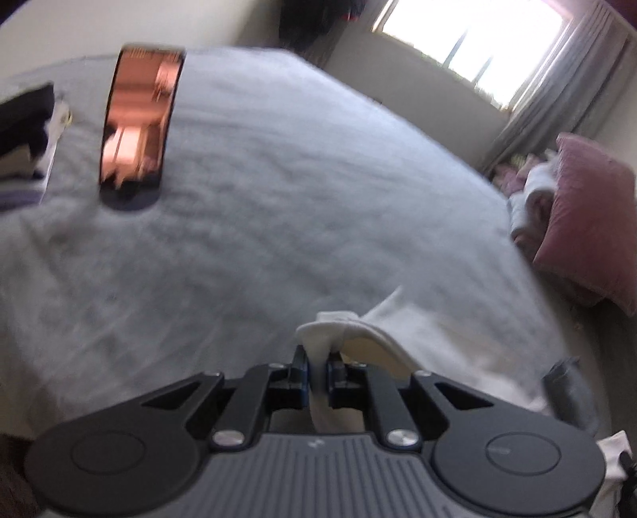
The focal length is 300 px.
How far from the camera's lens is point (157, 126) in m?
0.246

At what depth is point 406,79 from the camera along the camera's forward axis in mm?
1887

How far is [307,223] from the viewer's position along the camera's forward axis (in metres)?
0.397

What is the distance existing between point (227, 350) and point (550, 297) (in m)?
0.904

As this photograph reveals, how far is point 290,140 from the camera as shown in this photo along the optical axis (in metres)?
0.553

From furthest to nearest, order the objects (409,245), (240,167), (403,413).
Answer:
1. (409,245)
2. (240,167)
3. (403,413)

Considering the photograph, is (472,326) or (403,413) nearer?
(403,413)

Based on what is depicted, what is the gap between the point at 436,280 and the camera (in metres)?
0.454

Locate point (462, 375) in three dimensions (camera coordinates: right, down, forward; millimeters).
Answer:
(177, 114, 318)

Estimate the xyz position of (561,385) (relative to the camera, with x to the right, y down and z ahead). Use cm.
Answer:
(45.7, 19.4, 38.6)

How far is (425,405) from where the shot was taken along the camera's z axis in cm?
7.7

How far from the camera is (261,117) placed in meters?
0.578

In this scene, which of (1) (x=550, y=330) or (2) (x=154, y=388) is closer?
(2) (x=154, y=388)

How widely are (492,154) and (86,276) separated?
236.9cm

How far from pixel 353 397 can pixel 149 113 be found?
310 mm

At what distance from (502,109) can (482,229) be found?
1.796 metres

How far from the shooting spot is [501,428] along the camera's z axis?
0.185ft

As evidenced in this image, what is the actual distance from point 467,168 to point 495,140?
904 millimetres

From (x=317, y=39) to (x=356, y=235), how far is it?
2.310 meters

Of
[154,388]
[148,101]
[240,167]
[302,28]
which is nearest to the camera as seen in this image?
[154,388]

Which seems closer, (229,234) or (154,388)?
(154,388)

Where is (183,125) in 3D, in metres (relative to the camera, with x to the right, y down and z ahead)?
(-0.231, -0.273, 0.434)

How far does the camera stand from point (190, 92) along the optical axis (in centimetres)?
53.6
